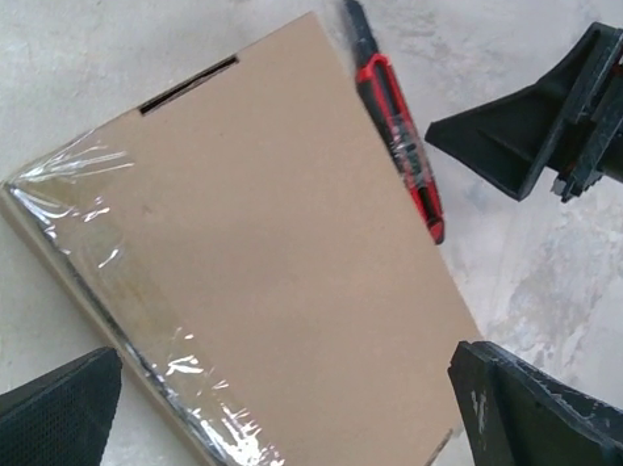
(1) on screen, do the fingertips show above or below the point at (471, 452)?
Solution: In the camera image, the fingertips are above the point at (471, 452).
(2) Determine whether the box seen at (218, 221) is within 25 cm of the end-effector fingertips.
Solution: yes
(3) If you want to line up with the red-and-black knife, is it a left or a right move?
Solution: From what I can see, right.
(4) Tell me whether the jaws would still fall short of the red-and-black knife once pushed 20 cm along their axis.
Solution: yes
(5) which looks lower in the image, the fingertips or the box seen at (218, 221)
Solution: The fingertips are lower in the image.
